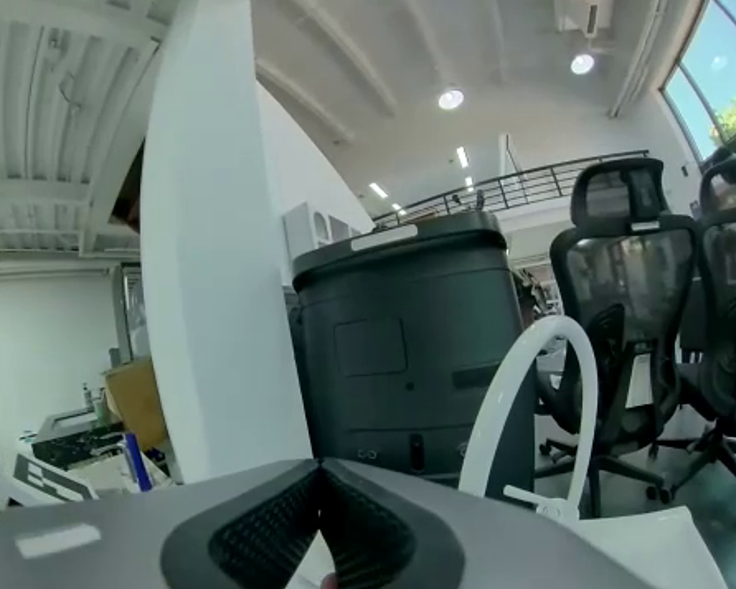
> Find the real distance, not the image one, between the spot at pixel (372, 365) and the white arched faucet at (492, 416).
(A) 65.9 centimeters
(B) 103.6 centimeters
(C) 41.8 centimeters
(D) 163.1 centimeters
C
> Is the spot at pixel (124, 212) at less than 70 centimeters from the camera?
(A) Yes
(B) No
B
> From the viewpoint of this shot, is the spot at pixel (372, 365) under 100 centimeters away?
(A) No
(B) Yes
B
> What is the distance between the spot at pixel (329, 131) and the spot at pixel (243, 459), measured point to point?
(A) 467.0 centimeters
(B) 669.8 centimeters
(C) 960.7 centimeters
(D) 1377.9 centimeters
B
